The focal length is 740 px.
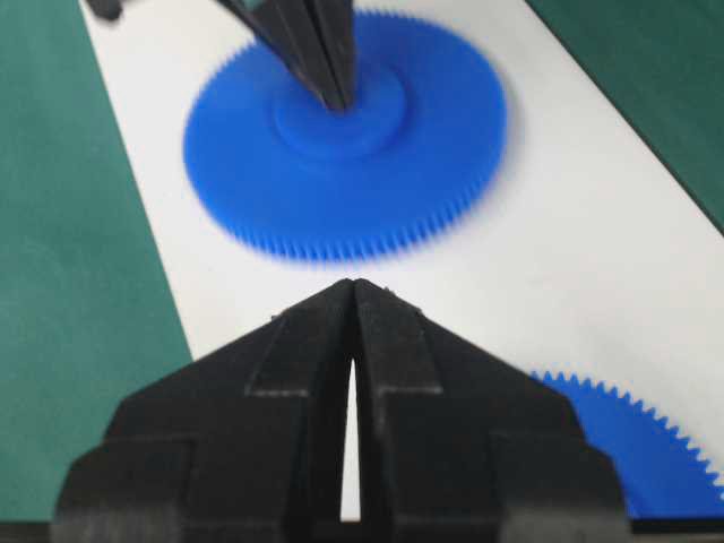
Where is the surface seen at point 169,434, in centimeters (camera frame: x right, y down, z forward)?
(-2.1, 1.7, 8.1)

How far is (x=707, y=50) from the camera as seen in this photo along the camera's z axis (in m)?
0.358

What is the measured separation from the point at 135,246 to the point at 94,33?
153mm

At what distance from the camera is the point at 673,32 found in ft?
1.205

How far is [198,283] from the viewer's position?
0.329 meters

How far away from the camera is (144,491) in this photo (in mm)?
71

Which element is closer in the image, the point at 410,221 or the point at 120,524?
the point at 120,524

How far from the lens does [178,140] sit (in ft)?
1.220

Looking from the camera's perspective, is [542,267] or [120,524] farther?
[542,267]

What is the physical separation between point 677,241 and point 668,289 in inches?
0.91

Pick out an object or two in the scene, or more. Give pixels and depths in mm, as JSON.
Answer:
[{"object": "small gear", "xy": [645, 447], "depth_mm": 260}, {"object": "large gear", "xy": [341, 170], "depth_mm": 329}]

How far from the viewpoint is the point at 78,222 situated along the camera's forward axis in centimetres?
36.1

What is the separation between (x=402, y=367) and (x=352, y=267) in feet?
0.732

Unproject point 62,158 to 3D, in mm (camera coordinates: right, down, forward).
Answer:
(-154, -64, 383)

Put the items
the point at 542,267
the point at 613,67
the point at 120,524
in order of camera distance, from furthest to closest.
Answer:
1. the point at 613,67
2. the point at 542,267
3. the point at 120,524

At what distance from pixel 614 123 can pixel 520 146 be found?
43mm

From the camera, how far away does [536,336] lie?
290 millimetres

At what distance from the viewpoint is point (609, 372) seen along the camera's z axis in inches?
10.97
